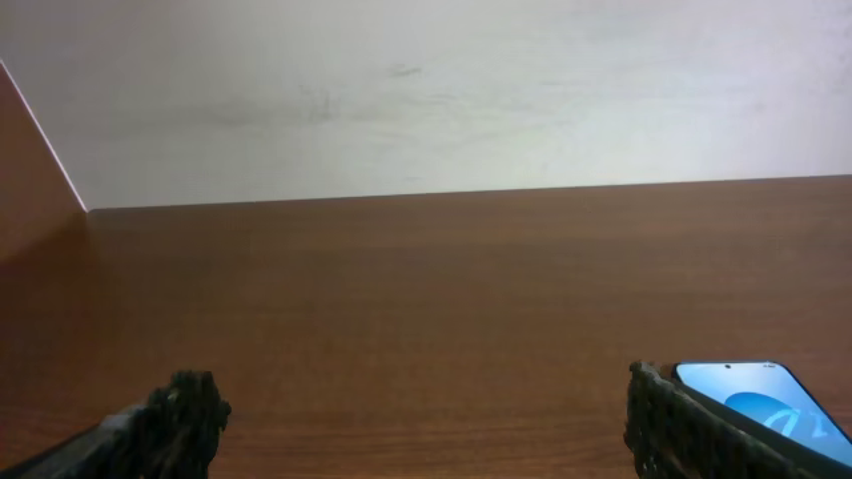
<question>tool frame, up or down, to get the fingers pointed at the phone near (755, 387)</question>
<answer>down</answer>
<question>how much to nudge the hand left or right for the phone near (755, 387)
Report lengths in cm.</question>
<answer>22.0cm to the right</answer>
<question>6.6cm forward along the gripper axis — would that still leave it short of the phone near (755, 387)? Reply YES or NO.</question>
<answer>YES</answer>
